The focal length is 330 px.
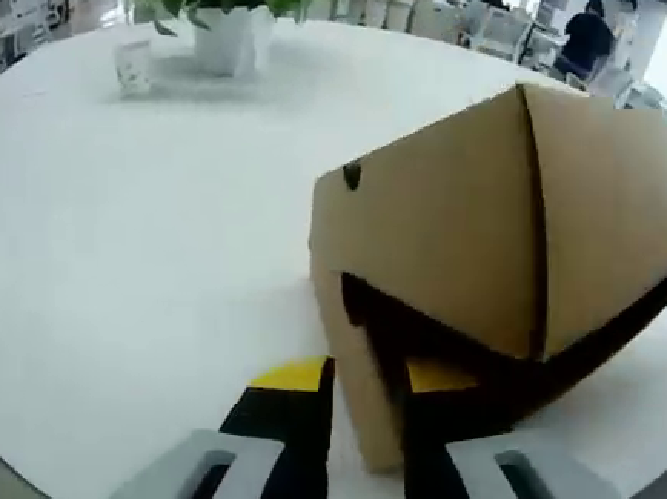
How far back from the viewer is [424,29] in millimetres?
2499

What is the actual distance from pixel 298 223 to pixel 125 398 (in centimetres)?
20.3

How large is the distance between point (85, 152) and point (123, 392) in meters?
0.33

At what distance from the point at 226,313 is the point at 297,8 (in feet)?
1.49

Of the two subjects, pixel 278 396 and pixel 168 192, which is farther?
pixel 168 192

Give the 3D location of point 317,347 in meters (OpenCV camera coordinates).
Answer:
(-0.011, 0.066, 0.212)

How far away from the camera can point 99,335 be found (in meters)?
0.19

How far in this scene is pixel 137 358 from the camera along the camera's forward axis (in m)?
0.19

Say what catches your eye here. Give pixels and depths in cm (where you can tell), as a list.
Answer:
- white table (97, 247): 24.0 cm
- cardboard shoe box (512, 247)

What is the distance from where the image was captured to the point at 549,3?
2247 millimetres

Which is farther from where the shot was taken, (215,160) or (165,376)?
(215,160)

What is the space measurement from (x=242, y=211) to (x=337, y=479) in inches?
9.05

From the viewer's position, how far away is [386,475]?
0.16 metres

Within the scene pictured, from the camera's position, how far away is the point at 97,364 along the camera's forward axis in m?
0.18

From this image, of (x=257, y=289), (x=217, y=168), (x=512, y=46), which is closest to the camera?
(x=257, y=289)

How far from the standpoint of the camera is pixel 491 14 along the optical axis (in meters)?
1.99

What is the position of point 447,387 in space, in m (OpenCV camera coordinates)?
(0.031, 0.040, 0.082)

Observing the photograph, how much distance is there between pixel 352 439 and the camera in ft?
0.57
